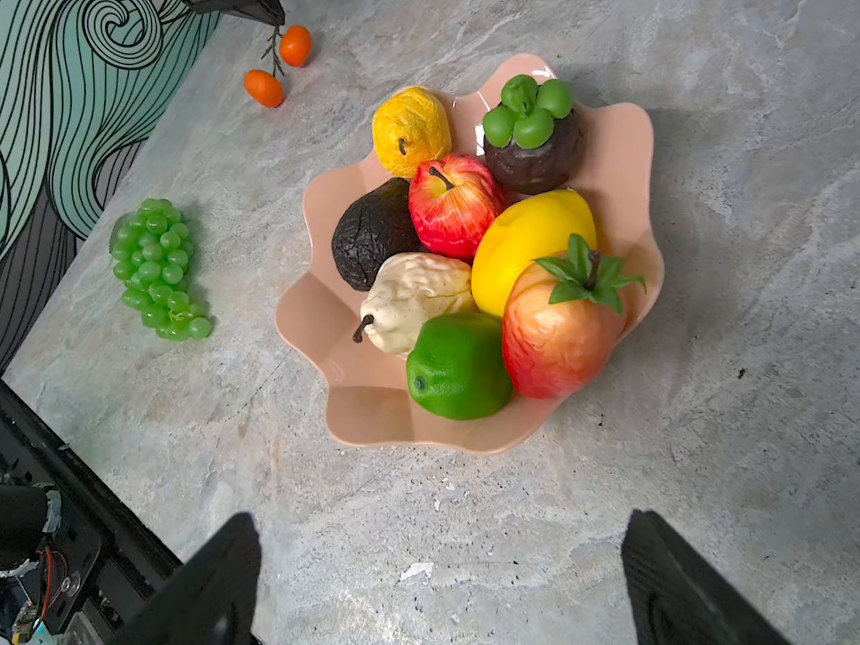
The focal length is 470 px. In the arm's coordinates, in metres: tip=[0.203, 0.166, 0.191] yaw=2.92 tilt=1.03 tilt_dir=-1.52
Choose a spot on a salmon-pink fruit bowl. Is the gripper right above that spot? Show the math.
Salmon-pink fruit bowl: pixel (374, 416)
Spot straight below the gripper: (585, 541)
Offset right in the image ≈ -0.101 m
Offset up in the image ≈ 0.060 m
Image right, in the arm's axes = (cos(yaw), sin(yaw)) = (cos(2.92), sin(2.92)) = (-0.976, 0.220)
Image up, in the arm's axes = (-sin(yaw), cos(yaw)) = (-0.220, -0.976)
Move = offset right × image right + offset up × image up = -0.101 × (-0.976, 0.220) + 0.060 × (-0.220, -0.976) = (0.085, -0.081) m
Goal = tip + move = (0.203, 0.166) + (0.085, -0.081) = (0.288, 0.085) m
Length of the move = √(0.085² + (-0.081)²) = 0.117 m
Lined up (within 0.02 m)? 0.117 ≥ 0.02, so no
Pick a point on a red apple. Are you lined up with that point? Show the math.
Red apple: pixel (450, 204)
Spot straight below the gripper: (585, 541)
Offset right in the image ≈ -0.041 m
Offset up in the image ≈ 0.167 m
Image right, in the arm's axes = (cos(yaw), sin(yaw)) = (cos(2.92), sin(2.92)) = (-0.976, 0.220)
Image up, in the arm's axes = (-sin(yaw), cos(yaw)) = (-0.220, -0.976)
Move = offset right × image right + offset up × image up = -0.041 × (-0.976, 0.220) + 0.167 × (-0.220, -0.976) = (0.003, -0.172) m
Goal = tip + move = (0.203, 0.166) + (0.003, -0.172) = (0.206, -0.006) m
Length of the move = √(0.003² + (-0.172)²) = 0.172 m
Lined up (within 0.02 m)? 0.172 ≥ 0.02, so no
